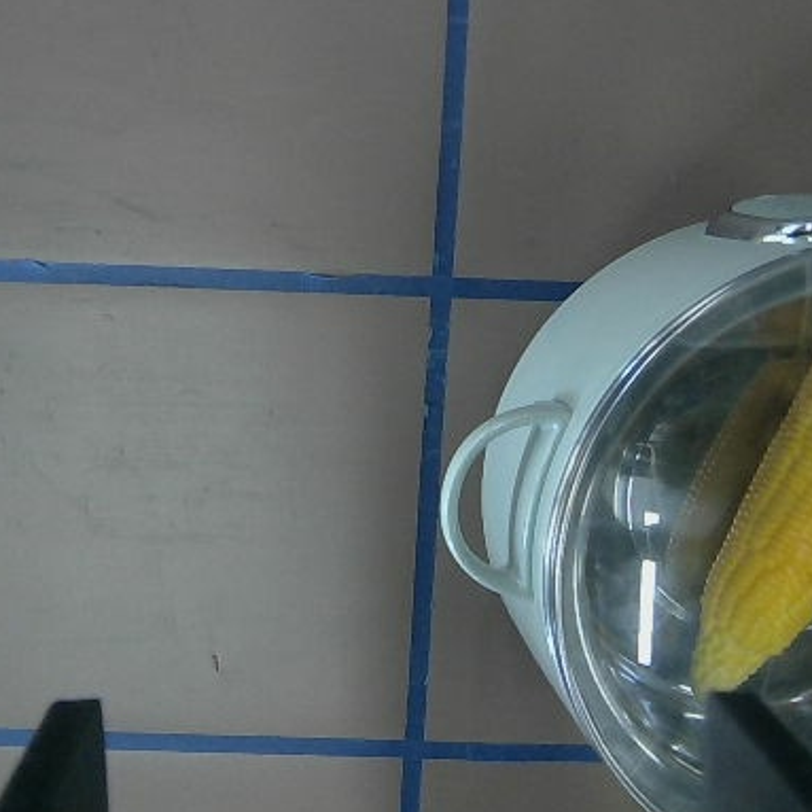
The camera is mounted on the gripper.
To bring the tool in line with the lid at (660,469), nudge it right.
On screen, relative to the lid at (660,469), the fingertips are lower.
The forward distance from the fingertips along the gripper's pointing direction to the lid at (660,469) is 287 millimeters.
